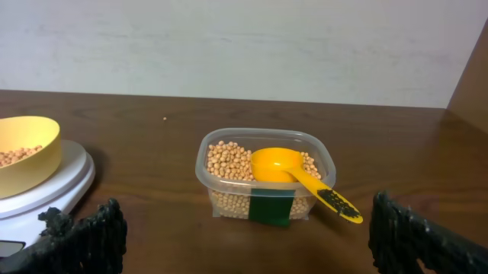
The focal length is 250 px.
* **remaining TCP advance to the dark green label at (273,207):** 14.3 centimetres
* **L/R of the dark green label at (273,207) w.r.t. gripper:** Right
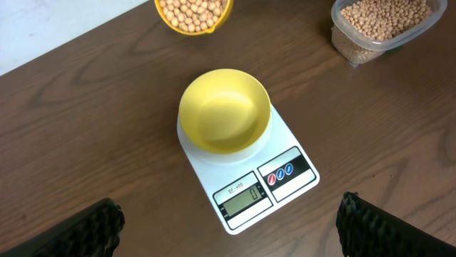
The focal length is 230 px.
* **remaining TCP advance to the bowl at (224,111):** 24.5 centimetres
* **L/R of the scale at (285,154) w.r.t. gripper:** Right
